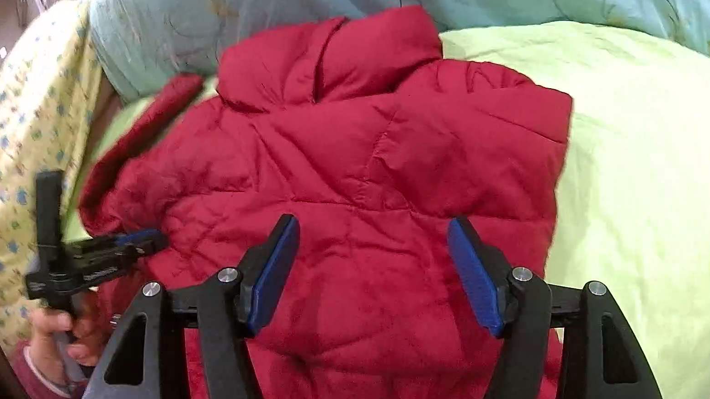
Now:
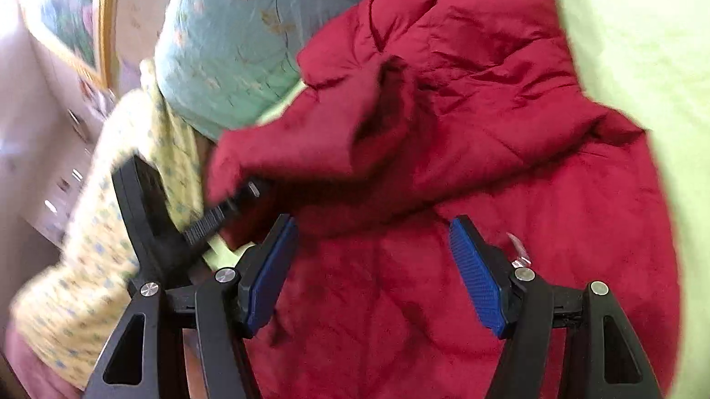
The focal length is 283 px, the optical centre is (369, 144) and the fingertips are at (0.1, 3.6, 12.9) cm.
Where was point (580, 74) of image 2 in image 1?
[548, 264]
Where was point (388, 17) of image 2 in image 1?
[344, 63]
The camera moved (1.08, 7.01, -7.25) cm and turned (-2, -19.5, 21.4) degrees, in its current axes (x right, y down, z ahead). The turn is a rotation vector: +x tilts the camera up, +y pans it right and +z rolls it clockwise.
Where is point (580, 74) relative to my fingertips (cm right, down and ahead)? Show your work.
Same point in image 1: (548, 264)
Lens distortion: noticeable, but triangulation still works here
With the camera's turn undone = (548, 264) rotated by (2, 19.5, -21.4) degrees = (773, 174)
Shift in x = 773 - 580 = 193 px
Pixels from centre = 773 - 369 = 404 px
Depth = (focal length * move right - pixels from centre * move ahead) / shift = (283 * 1.08 - 404 * (-7.25)) / 193 = (305.64 - (-2929)) / 193 = 3234.64 / 193 = 16.8 cm
Right of the camera: about 16.3 cm
Down from the camera: about -5.4 cm
From the fingertips = (right, down, depth) - fingertips = (16.3, -5.4, 16.8) - (0.1, 3.6, 12.9) = (16.2, -9.0, 3.9) cm
If I closed now, would that point be between the fingertips? no
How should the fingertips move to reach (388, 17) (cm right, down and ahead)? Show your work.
Same point in image 1: (344, 63)
Lens distortion: too large to triangulate
Depth: about 31.6 cm
Right of the camera: about 2.3 cm
Down from the camera: about -15.3 cm
From the fingertips = (right, down, depth) - fingertips = (2.3, -15.3, 31.6) - (0.1, 3.6, 12.9) = (2.2, -18.9, 18.7) cm
If I closed now, would that point be between the fingertips? no
